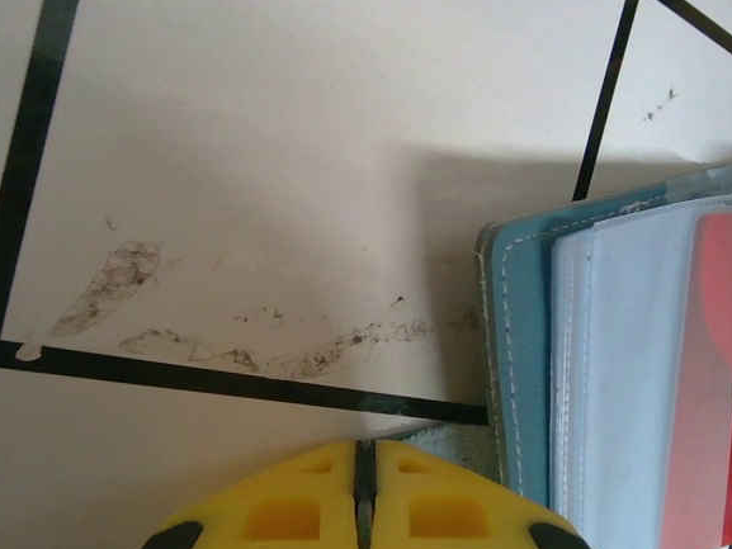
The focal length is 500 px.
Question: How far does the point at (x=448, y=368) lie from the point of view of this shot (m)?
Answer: 0.101 m from the camera.

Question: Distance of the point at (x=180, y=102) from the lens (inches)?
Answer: About 2.9 in from the camera.

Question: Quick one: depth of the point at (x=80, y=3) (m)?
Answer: 0.068 m.

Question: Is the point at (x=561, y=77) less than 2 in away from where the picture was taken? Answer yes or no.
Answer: no

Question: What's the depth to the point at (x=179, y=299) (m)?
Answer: I'd say 0.077 m.

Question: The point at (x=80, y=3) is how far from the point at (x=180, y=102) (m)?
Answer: Straight line: 0.017 m.

